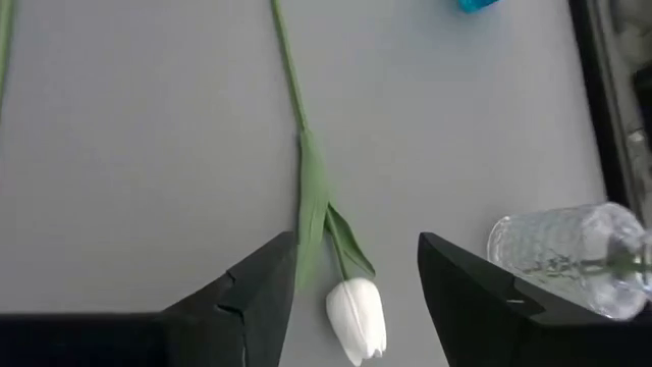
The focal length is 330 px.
distance from fingertips to the white cloth tulip seen at [356, 314]: 9.7cm
